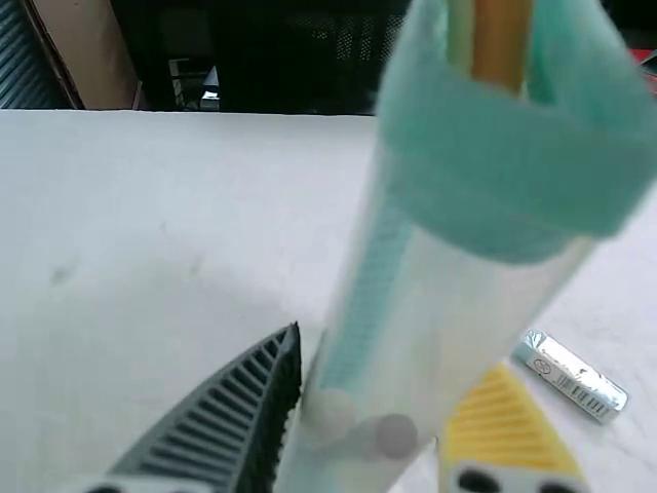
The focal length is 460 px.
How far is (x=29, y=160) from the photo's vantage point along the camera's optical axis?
37.3 cm

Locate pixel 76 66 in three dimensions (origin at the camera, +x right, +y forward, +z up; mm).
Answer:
(-493, 906, 353)

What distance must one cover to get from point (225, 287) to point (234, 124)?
20.0 centimetres

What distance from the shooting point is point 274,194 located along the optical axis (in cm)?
36.9

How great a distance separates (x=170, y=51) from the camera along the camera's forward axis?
147.9cm

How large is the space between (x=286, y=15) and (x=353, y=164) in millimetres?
227

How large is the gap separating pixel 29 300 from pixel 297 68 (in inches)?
16.26

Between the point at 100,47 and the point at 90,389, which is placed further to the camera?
the point at 100,47

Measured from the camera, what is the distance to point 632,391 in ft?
0.873

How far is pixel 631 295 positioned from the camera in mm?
321

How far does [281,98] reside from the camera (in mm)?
606

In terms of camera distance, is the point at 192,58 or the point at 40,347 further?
the point at 192,58

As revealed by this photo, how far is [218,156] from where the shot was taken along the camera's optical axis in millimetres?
399

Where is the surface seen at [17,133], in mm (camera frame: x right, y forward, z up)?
(-268, 399, 98)

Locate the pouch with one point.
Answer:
(493, 185)

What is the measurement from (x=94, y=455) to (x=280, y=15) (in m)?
0.468

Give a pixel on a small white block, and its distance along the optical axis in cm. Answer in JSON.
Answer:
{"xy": [570, 377], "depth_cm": 25.5}

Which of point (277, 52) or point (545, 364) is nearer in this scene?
point (545, 364)

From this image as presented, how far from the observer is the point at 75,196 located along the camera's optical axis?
0.348 m
